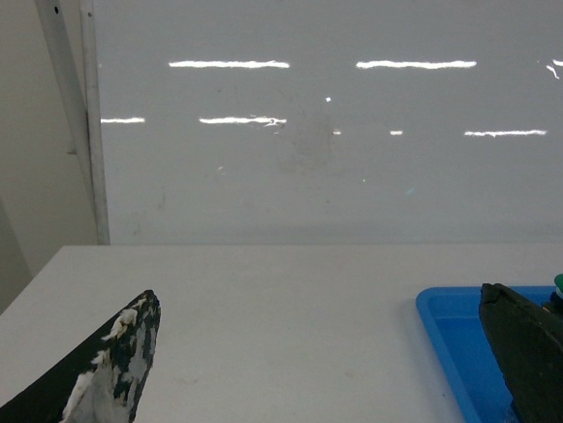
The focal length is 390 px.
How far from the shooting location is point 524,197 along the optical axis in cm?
62.7

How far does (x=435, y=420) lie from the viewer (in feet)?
1.156

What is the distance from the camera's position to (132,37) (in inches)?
23.02

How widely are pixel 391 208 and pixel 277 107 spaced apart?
0.242 metres

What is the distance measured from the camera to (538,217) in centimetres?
63.4

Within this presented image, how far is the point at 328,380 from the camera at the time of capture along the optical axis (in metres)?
0.396

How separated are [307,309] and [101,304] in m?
0.264

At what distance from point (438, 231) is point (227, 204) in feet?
1.140

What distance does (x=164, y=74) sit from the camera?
595 millimetres

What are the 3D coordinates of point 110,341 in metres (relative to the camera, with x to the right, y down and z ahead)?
(-0.034, 0.026, 0.078)

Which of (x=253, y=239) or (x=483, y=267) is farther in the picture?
(x=253, y=239)

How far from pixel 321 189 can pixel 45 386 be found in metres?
0.570

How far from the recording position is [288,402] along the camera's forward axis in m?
0.377

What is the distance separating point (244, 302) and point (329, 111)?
31.2 centimetres

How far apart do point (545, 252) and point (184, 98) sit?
1.966 ft

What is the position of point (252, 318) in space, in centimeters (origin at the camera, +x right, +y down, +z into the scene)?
(-3.5, 13.1, 47.7)

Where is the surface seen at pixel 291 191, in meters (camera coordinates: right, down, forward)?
(0.015, -0.031, 0.626)

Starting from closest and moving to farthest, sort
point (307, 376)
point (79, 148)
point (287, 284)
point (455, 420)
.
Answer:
point (455, 420)
point (307, 376)
point (287, 284)
point (79, 148)

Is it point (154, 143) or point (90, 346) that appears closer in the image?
point (90, 346)

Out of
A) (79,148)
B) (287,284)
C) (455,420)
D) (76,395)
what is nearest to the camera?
(76,395)

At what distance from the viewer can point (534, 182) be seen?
0.622m

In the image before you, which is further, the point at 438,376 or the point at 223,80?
the point at 223,80

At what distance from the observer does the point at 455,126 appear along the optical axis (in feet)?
1.981
